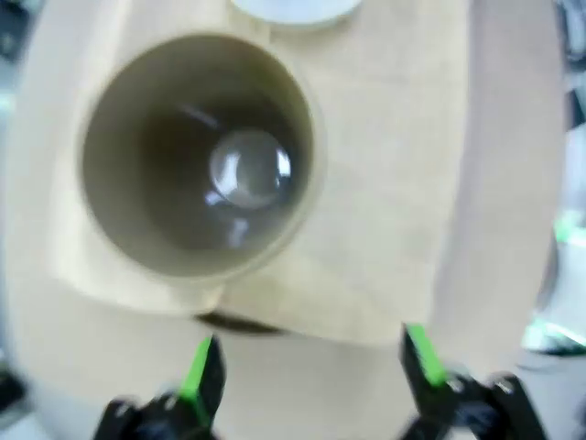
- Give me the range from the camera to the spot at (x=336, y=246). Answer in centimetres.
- It's roughly 26.0 cm from the lens.
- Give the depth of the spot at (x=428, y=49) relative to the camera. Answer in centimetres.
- About 23.8 cm.
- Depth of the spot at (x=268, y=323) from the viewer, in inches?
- The camera is 9.8 in from the spot at (x=268, y=323).
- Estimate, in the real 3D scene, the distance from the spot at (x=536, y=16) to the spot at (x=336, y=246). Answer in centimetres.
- I get 34.4 cm.
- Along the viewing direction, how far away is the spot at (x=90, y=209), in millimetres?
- It's 102 mm away.
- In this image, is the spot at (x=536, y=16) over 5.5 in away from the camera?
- Yes.
